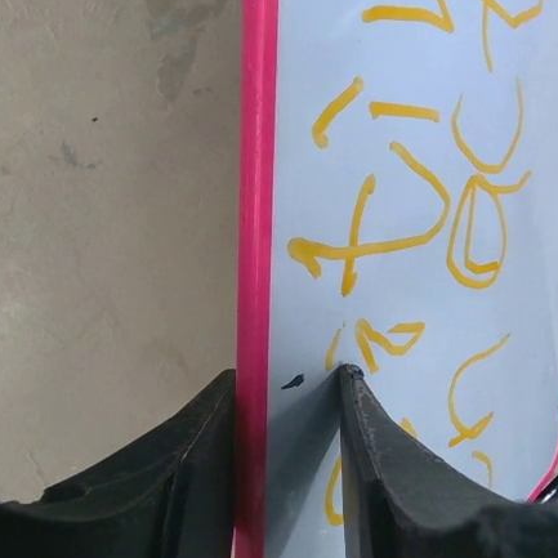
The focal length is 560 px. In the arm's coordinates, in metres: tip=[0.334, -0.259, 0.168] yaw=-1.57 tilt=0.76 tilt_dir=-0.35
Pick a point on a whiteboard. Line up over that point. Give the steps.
Whiteboard: pixel (431, 123)
Where the gripper would land: (290, 383)
Offset right in the image ≈ 0.042 m
Offset up in the image ≈ 0.071 m
Image right, in the arm's axes = (cos(yaw), sin(yaw)) = (cos(-1.57), sin(-1.57)) = (0.001, -1.000)
Image up, in the arm's axes = (-sin(yaw), cos(yaw)) = (1.000, 0.001)
Move = offset right · image right + offset up · image up = 0.042 · (0.001, -1.000) + 0.071 · (1.000, 0.001) = (0.071, -0.042) m
Target = tip + move = (0.334, -0.259) + (0.071, -0.042) = (0.405, -0.301) m
Distance to move = √(0.071² + (-0.042)²) = 0.082 m
Lined up already (within 0.02 m)? 0.082 ≥ 0.02, so no
